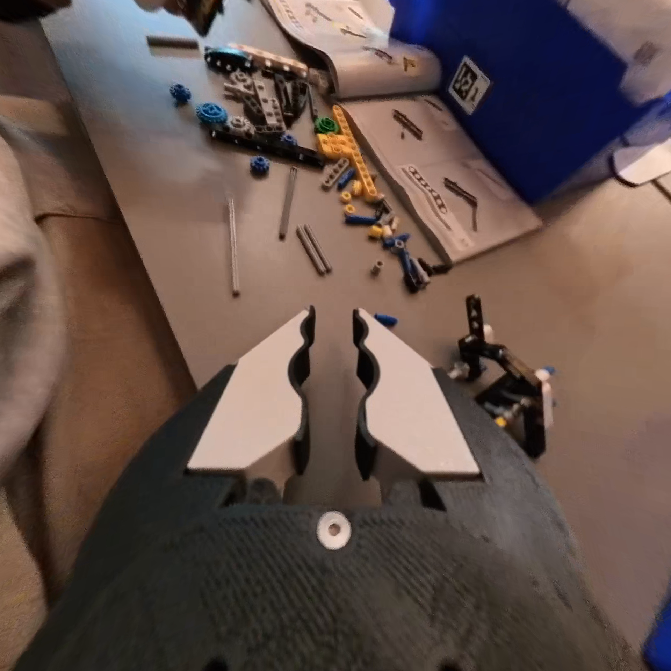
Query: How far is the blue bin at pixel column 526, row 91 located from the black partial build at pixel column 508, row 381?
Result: 25 centimeters
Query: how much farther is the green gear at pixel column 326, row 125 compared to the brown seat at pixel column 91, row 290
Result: 8 centimeters
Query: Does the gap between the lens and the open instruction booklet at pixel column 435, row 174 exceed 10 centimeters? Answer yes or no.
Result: Yes
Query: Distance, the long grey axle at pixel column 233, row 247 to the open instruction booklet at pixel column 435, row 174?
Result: 19 centimeters
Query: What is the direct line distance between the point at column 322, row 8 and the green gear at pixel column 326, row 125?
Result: 21 centimeters
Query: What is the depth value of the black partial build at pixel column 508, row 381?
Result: 17 centimeters
